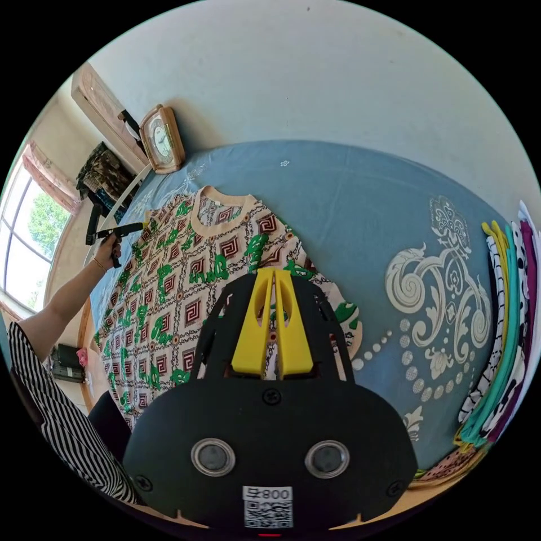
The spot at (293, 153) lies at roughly 39.1 cm from the camera.
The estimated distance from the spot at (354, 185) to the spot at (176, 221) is 51.8 cm.
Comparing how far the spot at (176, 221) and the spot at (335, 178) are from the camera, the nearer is the spot at (335, 178).
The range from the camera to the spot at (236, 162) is 47.1 cm.
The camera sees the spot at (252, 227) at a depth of 32.5 cm.
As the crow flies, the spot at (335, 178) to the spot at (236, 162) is 35.9 cm.
